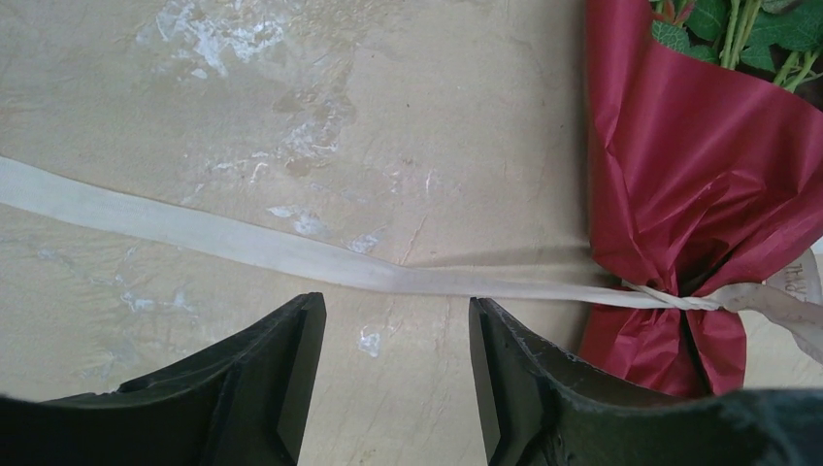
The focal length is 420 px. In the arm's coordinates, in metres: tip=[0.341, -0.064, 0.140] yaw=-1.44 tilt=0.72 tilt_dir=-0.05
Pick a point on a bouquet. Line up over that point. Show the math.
Bouquet: at (704, 65)
Spot straight below the gripper: (372, 245)
Error right in the image ≈ 0.180 m
Error up in the image ≈ 0.108 m
Image right, in the arm's axes = (cos(yaw), sin(yaw)) = (cos(-1.44), sin(-1.44)) = (0.130, -0.991)
Image up, in the arm's axes = (-sin(yaw), cos(yaw)) = (0.991, 0.130)
Move = error right × image right + error up × image up = 0.180 × (0.130, -0.991) + 0.108 × (0.991, 0.130) = (0.130, -0.164) m
New position = tip + move = (0.341, -0.064) + (0.130, -0.164) = (0.471, -0.228) m
Length of the move = √(0.130² + (-0.164)²) = 0.209 m
Lined up before the move (within 0.02 m)? 0.209 ≥ 0.02, so no
